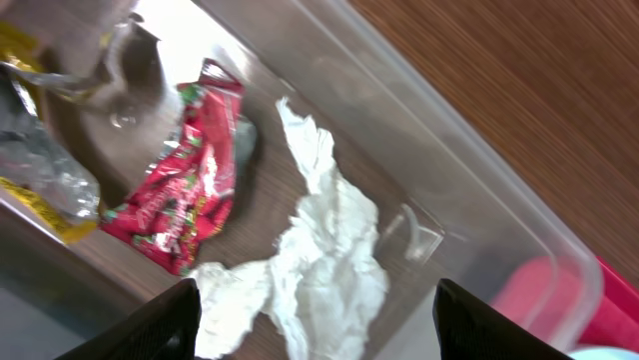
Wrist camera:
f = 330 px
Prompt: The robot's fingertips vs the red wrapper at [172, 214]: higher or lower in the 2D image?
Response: lower

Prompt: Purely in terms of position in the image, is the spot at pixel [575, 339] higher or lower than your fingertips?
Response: lower

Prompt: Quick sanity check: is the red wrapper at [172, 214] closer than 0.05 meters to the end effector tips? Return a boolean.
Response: false

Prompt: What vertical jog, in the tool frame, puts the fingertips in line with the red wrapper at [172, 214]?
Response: 0.026 meters down

